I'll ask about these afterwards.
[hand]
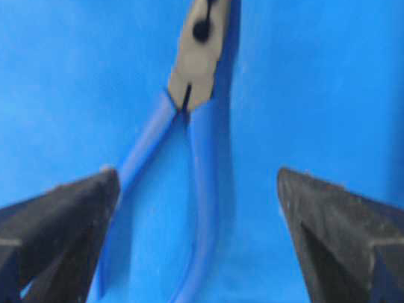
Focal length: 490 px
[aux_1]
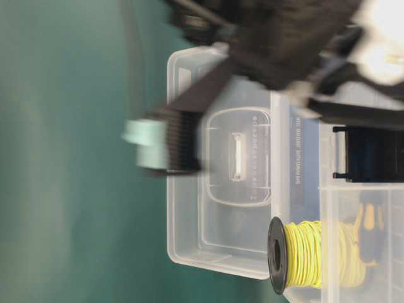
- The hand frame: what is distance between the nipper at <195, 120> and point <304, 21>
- 60 mm
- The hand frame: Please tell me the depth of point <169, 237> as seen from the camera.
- 206 mm
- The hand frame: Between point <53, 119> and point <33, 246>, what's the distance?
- 130 mm
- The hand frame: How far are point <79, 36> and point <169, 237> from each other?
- 94 mm
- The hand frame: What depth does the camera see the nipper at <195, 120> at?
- 194 mm
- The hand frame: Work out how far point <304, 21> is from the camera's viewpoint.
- 198 mm
